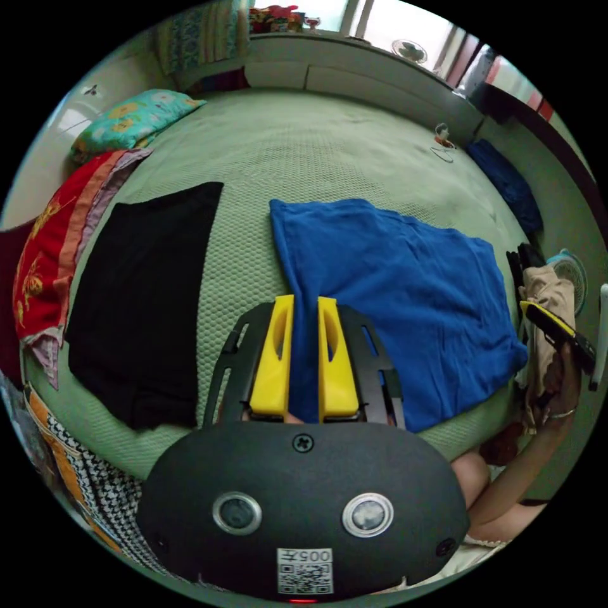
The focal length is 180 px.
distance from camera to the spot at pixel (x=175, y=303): 195 millimetres
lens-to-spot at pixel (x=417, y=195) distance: 324 millimetres
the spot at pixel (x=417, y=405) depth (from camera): 209 millimetres
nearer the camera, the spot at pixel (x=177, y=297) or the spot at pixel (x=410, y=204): the spot at pixel (x=177, y=297)
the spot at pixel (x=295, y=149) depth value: 312 millimetres
